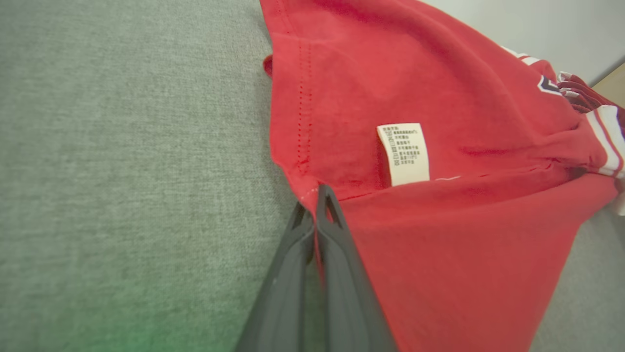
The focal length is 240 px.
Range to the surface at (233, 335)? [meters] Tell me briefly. Along the camera's viewing axis, the surface at (233, 335) is 0.076 meters out.
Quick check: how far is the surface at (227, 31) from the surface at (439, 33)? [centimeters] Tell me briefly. The Euclidean distance from the surface at (227, 31) to the surface at (439, 33) measures 14.0 centimeters.
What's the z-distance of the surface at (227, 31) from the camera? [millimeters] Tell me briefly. The surface at (227, 31) sits 153 millimeters from the camera.
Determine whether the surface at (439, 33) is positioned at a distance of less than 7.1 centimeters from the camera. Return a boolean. false
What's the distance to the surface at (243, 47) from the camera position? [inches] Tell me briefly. The surface at (243, 47) sits 5.8 inches from the camera.
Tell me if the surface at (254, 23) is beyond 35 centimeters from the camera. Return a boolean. false
